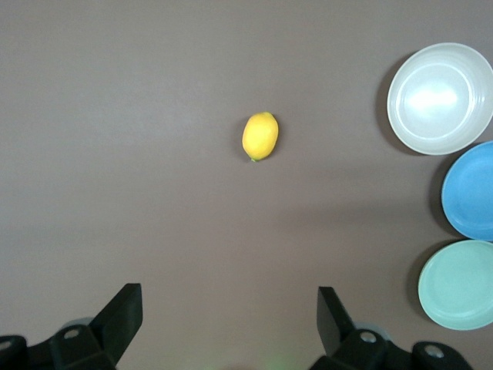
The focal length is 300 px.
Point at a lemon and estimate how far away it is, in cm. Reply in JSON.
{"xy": [260, 132], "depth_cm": 52.4}
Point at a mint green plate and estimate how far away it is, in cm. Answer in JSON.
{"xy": [456, 279], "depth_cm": 61.9}
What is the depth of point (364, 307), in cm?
64.4
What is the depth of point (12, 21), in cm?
56.0
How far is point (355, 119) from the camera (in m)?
0.58
